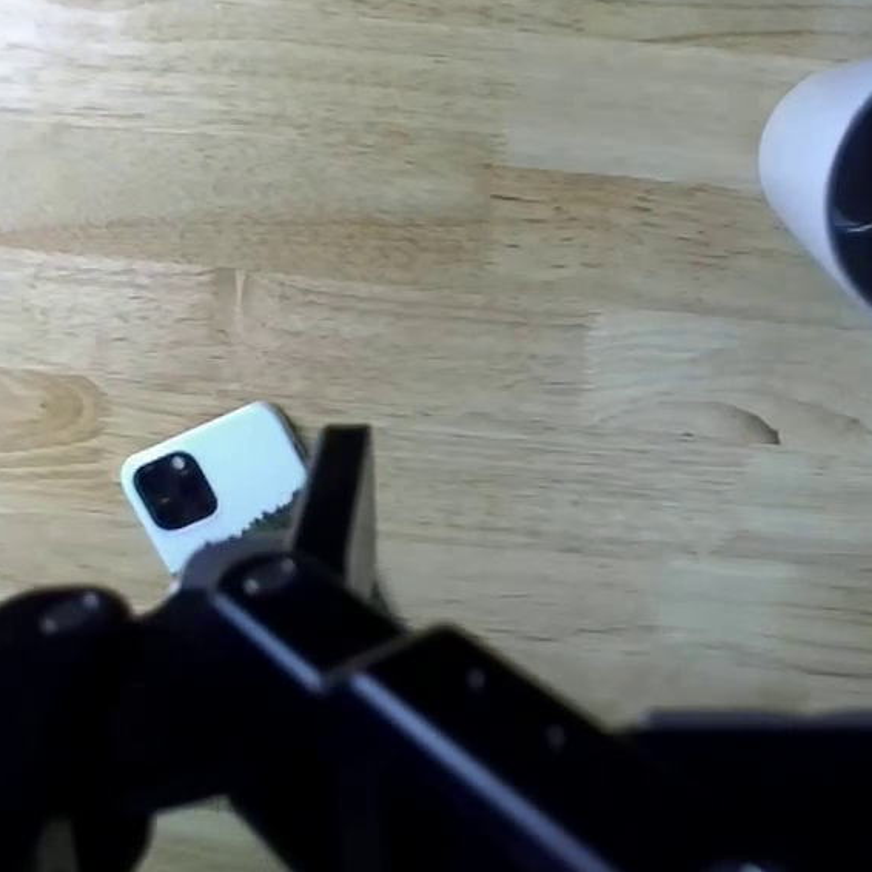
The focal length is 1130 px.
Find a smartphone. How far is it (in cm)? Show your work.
Location: (214, 481)
Endpoints: (194, 427), (241, 535)
Apparent size = sqrt((241 - 194)^2 + (535 - 427)^2) = 118 px
Physical size: about 4.9 cm
Depth = focal length * physical size / apparent size = 1130 * 4.9 / 118 = 46.9 cm
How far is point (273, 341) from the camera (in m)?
0.46
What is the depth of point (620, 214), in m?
0.44
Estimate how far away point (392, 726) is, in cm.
8.8
